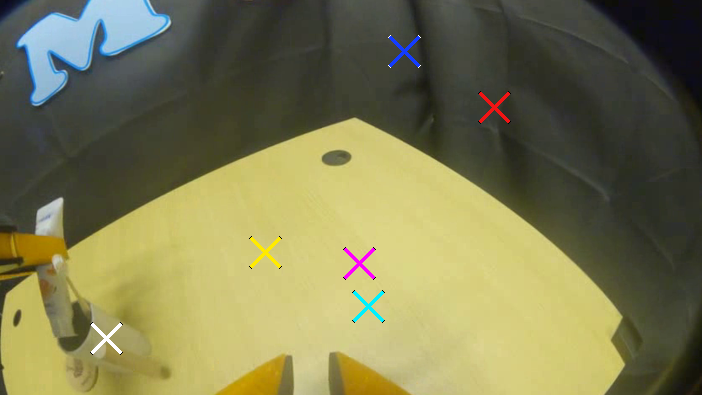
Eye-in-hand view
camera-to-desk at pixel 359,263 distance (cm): 31.5
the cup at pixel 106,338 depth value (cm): 15.0
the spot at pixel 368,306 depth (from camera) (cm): 26.5
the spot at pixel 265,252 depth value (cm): 34.0
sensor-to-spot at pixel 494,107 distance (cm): 51.8
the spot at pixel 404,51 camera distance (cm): 63.1
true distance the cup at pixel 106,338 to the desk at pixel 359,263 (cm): 31.0
